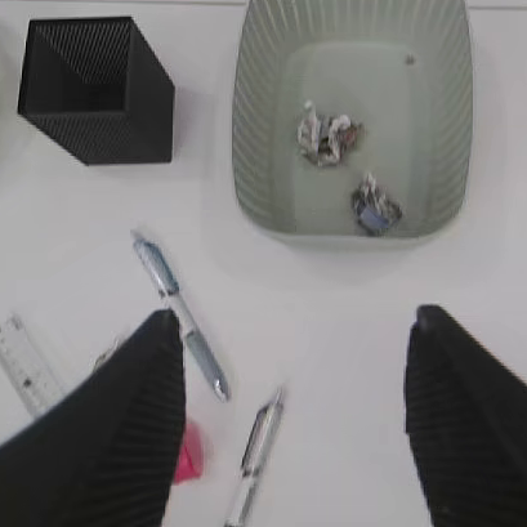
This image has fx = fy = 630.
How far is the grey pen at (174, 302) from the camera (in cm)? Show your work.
Physical size ~ 14.2 cm
Edges: (139, 235), (227, 400)
Apparent size = sqrt((227 - 139)**2 + (400 - 235)**2) = 187 px
Distance from the camera = focal length * physical size / apparent size = 630 * 14.2 / 187 = 47.8 cm
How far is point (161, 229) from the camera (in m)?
0.497
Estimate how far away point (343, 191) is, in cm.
49.0
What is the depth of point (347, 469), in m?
0.436
